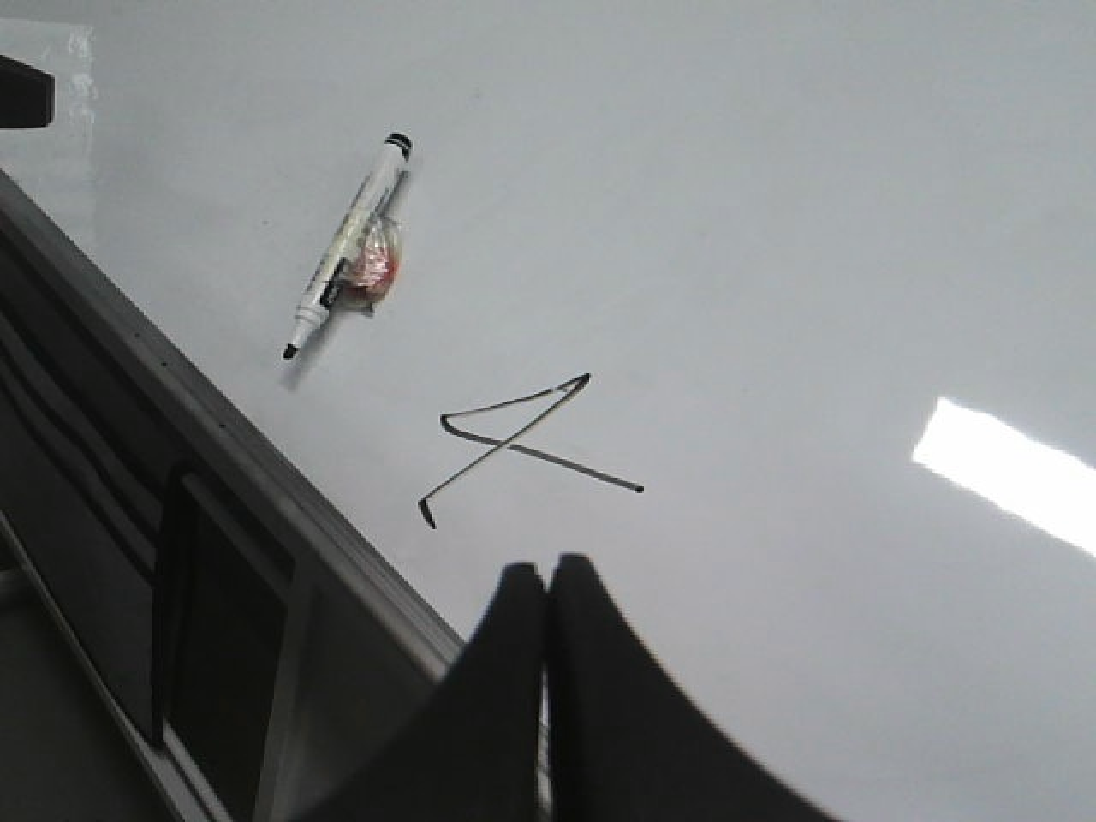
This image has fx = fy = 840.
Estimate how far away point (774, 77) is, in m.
0.423
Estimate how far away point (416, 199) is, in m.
0.463
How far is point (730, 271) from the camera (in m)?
0.381
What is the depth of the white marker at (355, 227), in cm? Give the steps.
True size ≈ 13.8 cm
Edges: (287, 358), (403, 136)
Size in the image = √((403 − 287)² + (358 − 136)²) = 250 px
Depth = focal length × true size / size in the image = 840 × 13.8 / 250 = 46.4 cm
